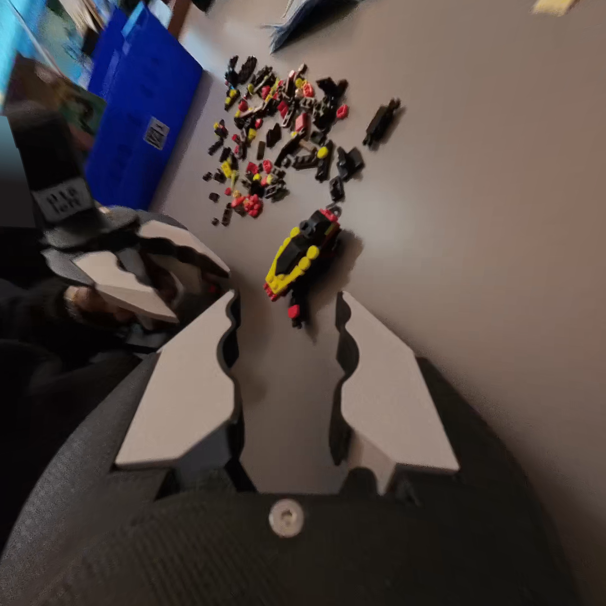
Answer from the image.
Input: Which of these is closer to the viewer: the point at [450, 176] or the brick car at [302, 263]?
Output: point at [450, 176]
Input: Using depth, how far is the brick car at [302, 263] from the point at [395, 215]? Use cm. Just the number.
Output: 6
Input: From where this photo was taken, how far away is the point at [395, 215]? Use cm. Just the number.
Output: 16
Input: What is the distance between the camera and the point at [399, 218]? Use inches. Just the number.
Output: 6
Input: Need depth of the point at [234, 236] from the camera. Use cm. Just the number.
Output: 28
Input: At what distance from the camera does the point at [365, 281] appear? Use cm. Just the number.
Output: 17
